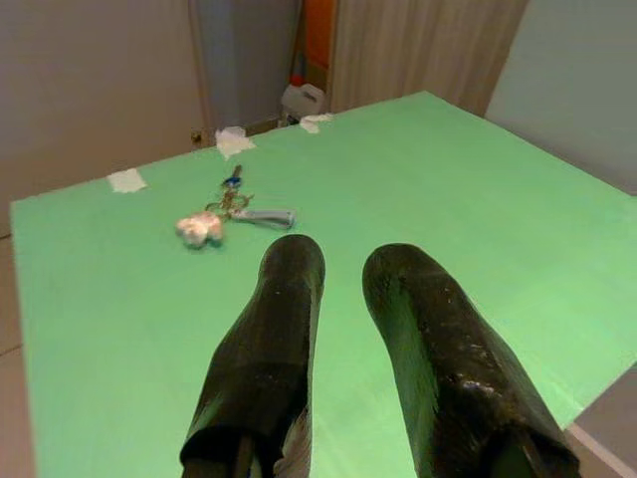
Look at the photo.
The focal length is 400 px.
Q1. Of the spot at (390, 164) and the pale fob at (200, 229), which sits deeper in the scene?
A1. spot at (390, 164)

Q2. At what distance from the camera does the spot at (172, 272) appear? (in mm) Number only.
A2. 361

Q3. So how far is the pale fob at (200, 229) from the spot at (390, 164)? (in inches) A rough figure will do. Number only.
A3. 10

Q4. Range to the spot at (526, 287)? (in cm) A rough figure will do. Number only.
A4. 37

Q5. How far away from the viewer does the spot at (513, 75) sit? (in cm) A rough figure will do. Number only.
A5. 55

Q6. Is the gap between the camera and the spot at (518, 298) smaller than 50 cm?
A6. yes

